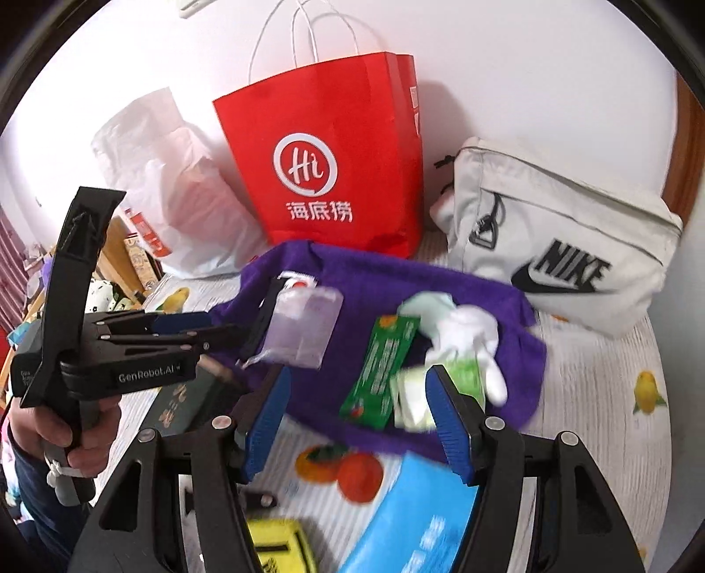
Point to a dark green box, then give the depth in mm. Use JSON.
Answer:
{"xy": [185, 403], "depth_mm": 208}

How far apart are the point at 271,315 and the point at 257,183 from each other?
7.08 inches

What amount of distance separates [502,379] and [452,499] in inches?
4.33

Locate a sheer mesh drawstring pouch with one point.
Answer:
(304,329)

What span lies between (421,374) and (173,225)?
362 millimetres

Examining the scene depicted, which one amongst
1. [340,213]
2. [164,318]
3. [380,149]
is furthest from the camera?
[340,213]

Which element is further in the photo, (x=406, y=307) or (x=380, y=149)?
(x=406, y=307)

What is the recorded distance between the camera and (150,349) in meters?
0.114

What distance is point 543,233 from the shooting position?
22.8cm

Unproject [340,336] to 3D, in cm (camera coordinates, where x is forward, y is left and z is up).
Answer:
(30.6, 2.0, -4.1)

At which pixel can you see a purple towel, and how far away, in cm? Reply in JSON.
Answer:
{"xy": [361, 282], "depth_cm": 35.2}

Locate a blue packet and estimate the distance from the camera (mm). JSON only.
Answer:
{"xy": [414, 520], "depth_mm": 132}

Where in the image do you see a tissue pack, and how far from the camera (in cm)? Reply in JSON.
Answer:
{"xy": [413, 399], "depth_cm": 21.5}

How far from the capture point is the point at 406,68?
21.0cm

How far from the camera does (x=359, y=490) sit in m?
0.198

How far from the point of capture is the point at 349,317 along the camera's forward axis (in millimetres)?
322

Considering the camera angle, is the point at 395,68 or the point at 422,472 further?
the point at 395,68

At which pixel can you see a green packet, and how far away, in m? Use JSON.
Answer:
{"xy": [381, 364], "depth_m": 0.262}

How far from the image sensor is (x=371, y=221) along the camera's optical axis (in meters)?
0.314

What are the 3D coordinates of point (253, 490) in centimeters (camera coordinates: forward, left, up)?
(20.3, 10.3, -18.7)

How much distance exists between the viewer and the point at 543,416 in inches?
8.03

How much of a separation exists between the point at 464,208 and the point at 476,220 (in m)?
0.024

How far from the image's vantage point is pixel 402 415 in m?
0.215
